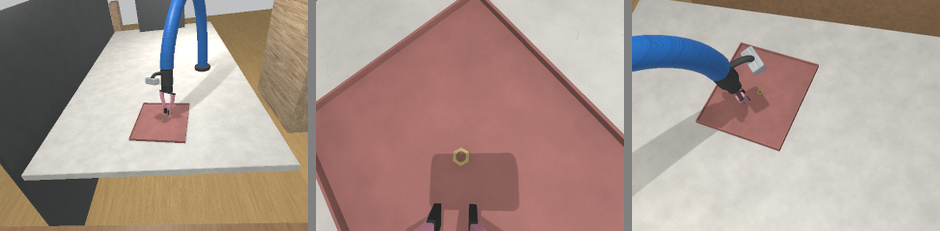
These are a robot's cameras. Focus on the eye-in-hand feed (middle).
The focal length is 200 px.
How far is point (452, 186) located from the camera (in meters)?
0.158

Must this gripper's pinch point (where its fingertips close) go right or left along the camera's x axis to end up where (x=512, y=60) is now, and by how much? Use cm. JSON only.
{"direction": "right", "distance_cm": 4.9}

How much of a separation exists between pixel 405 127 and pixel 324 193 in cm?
8.6

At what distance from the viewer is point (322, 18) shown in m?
0.228

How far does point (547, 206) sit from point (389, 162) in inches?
5.23

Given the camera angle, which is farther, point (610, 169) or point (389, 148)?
point (389, 148)

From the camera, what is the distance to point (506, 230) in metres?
0.145

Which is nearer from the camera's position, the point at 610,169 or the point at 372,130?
the point at 610,169

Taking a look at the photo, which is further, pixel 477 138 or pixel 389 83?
pixel 389 83

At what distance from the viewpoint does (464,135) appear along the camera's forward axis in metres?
0.167

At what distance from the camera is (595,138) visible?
151 mm

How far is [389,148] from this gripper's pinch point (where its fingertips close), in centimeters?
8.1

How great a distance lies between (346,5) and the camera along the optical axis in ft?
0.747

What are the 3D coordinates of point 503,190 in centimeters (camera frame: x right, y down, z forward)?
(2.6, 5.8, 15.1)

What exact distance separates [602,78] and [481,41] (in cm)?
10.9

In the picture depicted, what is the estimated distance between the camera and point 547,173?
0.150 m

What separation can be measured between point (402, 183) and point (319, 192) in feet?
0.267

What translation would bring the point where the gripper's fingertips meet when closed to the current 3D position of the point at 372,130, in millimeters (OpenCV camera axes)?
(-79, -56, 42)

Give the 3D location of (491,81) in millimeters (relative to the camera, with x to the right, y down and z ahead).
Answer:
(20, -31, 175)

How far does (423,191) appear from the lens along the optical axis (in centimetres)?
16.0

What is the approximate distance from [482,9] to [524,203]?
181 mm

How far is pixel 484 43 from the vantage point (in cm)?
18.5

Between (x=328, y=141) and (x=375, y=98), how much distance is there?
5.9cm

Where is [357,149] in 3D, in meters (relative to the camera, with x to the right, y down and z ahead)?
(-0.103, 0.031, 0.178)
